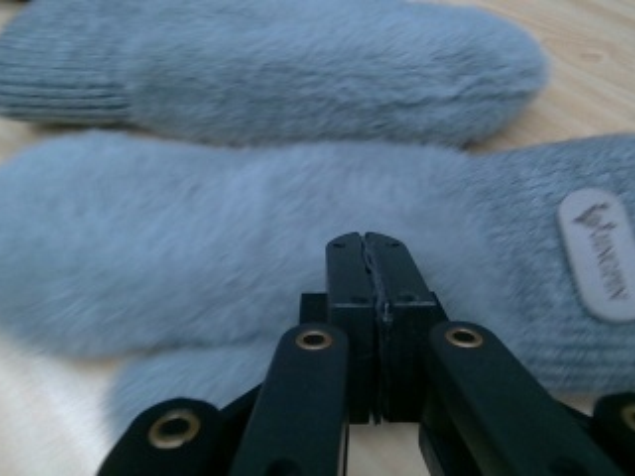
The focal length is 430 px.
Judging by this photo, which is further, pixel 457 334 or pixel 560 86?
pixel 560 86

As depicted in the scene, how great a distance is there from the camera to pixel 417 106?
0.155 meters

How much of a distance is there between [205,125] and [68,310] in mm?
85

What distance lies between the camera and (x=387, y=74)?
0.504 ft

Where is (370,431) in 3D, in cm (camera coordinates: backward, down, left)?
(-12.6, 5.7, -1.5)

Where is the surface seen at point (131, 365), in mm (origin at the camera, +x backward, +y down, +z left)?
(-120, 36, 51)

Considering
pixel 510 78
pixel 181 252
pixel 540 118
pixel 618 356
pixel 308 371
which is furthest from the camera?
pixel 540 118

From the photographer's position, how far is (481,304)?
0.370 ft

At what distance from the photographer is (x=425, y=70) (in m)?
0.153

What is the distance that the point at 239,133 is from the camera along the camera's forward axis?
0.170 m

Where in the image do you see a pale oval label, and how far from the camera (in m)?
(604, 254), 0.131 m

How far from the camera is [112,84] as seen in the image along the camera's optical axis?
168 mm

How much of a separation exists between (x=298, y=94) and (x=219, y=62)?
0.105ft

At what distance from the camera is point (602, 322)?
4.40 inches

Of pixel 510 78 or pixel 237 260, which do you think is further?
pixel 510 78

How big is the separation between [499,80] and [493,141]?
0.032 meters

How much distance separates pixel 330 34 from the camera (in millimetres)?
160

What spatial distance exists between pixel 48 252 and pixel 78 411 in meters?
0.050
